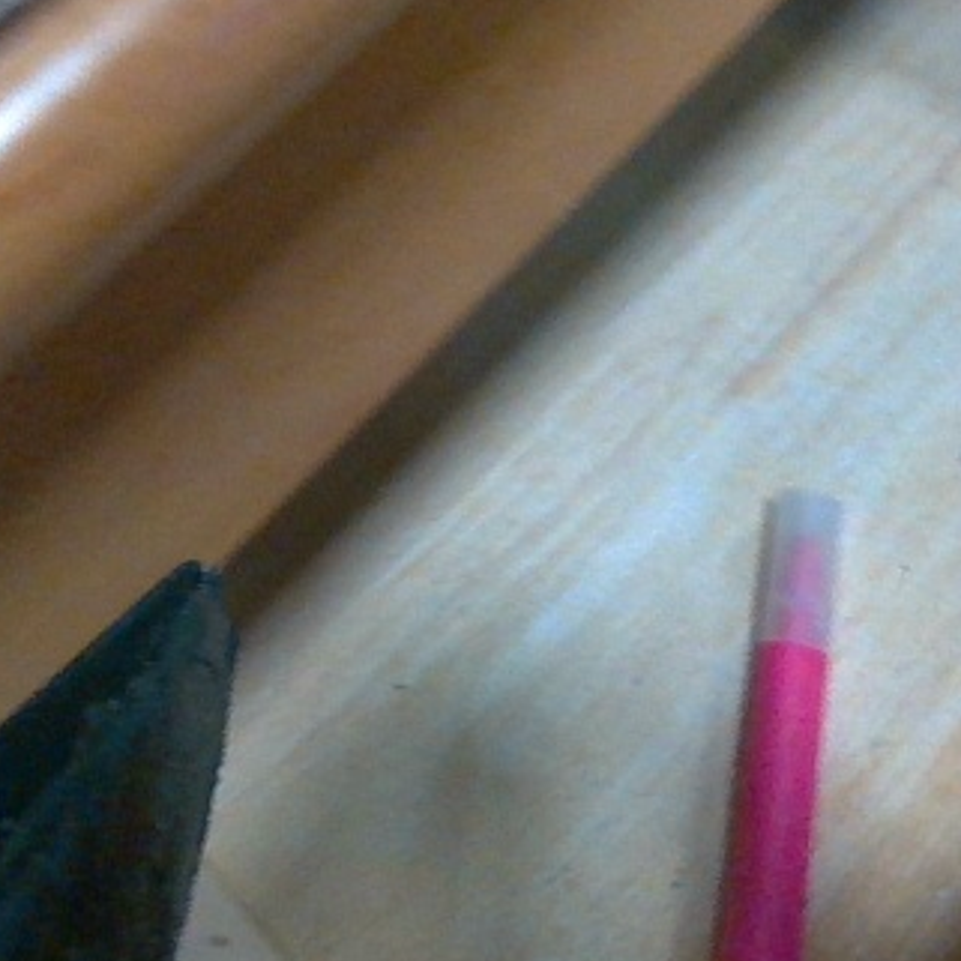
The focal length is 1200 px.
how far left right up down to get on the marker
4.9 cm to the right, then 12.5 cm down
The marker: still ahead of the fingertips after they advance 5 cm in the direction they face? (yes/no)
yes
